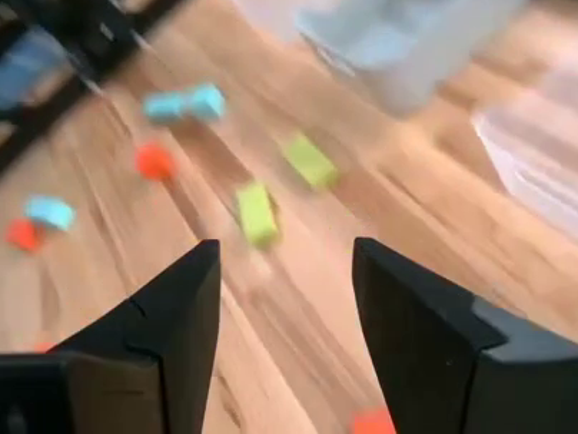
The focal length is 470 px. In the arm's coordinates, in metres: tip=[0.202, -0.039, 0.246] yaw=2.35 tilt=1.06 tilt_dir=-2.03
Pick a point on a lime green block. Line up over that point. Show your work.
Lime green block: at (255, 204)
Spot straight below the gripper: (473, 410)
Error right in the image ≈ -0.153 m
Error up in the image ≈ 0.194 m
Image right, in the arm's axes = (cos(yaw), sin(yaw)) = (cos(2.35), sin(2.35)) = (-0.703, 0.711)
Image up, in the arm's axes = (-sin(yaw), cos(yaw)) = (-0.711, -0.703)
Move = error right × image right + error up × image up = -0.153 × (-0.703, 0.711) + 0.194 × (-0.711, -0.703) = (-0.030, -0.245) m
Target = tip + move = (0.202, -0.039) + (-0.030, -0.245) = (0.172, -0.284) m
Distance to move = √((-0.030)² + (-0.245)²) = 0.247 m
Already lined up (within 0.02 m)? 0.247 ≥ 0.02, so no
